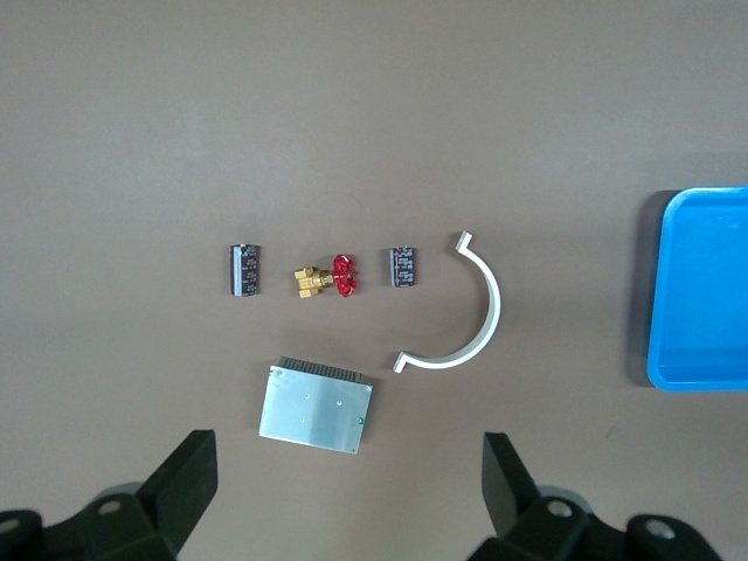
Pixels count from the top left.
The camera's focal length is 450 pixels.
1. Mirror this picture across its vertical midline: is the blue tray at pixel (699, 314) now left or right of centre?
left
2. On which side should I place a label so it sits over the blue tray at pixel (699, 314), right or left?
right
